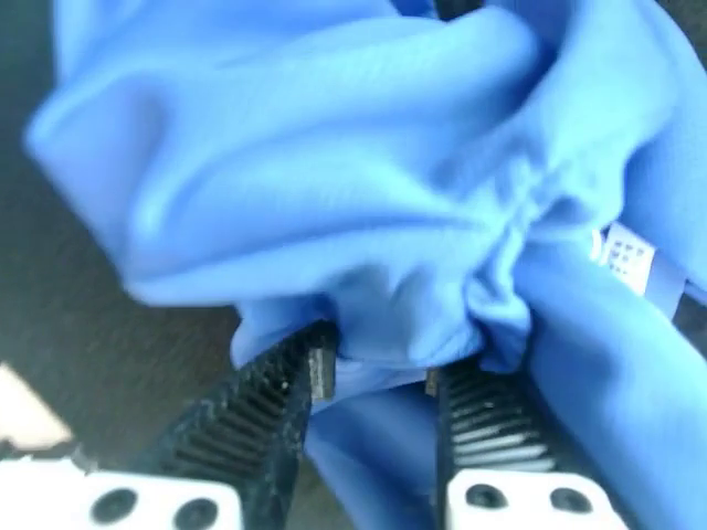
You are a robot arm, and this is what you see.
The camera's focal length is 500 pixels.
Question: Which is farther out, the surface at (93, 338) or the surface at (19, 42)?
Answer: It would be the surface at (93, 338).

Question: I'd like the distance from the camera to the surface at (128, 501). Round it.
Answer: Somewhere near 7 centimeters.

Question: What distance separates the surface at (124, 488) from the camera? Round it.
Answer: Somewhere near 7 centimeters.

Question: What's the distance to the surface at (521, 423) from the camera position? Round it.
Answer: The depth is 9 centimeters.

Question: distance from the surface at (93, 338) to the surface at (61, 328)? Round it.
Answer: About 1 centimeter apart.

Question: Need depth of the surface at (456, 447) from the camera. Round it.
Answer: 9 centimeters, roughly.

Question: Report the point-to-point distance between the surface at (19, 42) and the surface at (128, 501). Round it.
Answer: That's roughly 14 centimeters.

